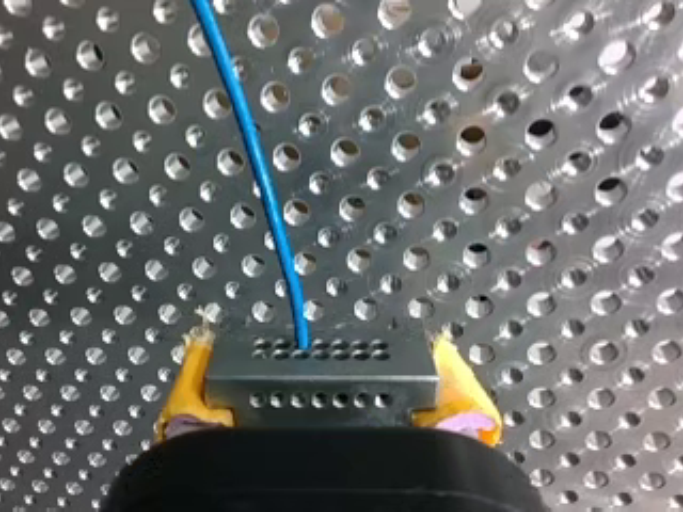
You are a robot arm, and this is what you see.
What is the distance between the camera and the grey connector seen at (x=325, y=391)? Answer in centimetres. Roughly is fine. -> Roughly 11 centimetres.
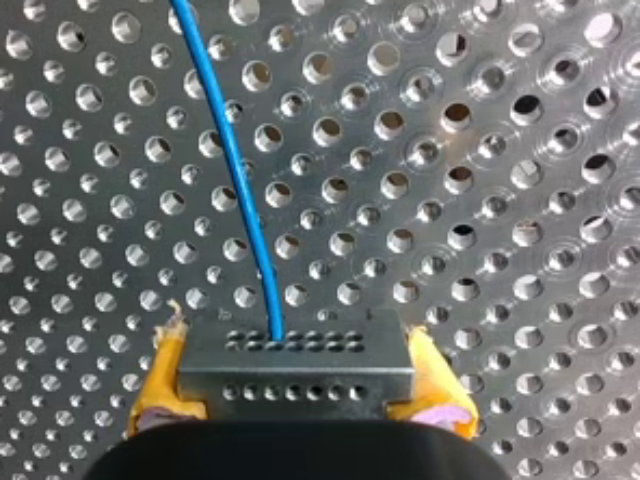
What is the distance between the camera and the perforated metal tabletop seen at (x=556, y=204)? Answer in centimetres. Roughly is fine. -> Roughly 21 centimetres.
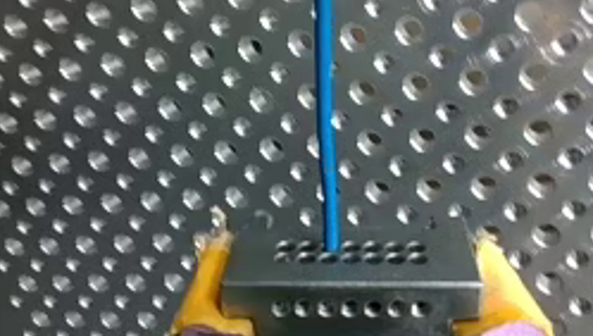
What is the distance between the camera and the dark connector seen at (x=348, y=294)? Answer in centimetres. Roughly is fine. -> Roughly 11 centimetres.
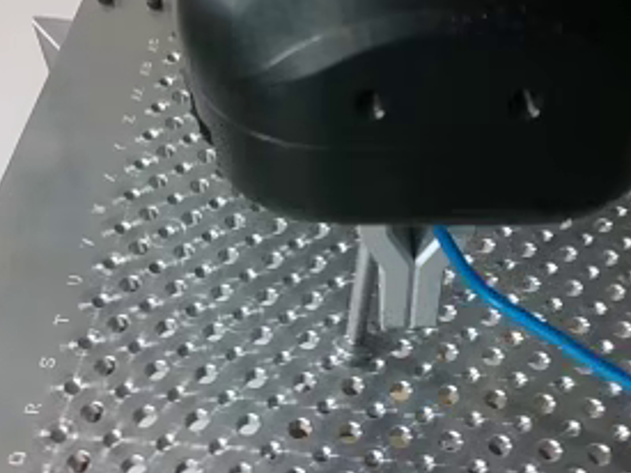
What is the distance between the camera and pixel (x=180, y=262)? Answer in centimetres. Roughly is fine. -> Roughly 32 centimetres.
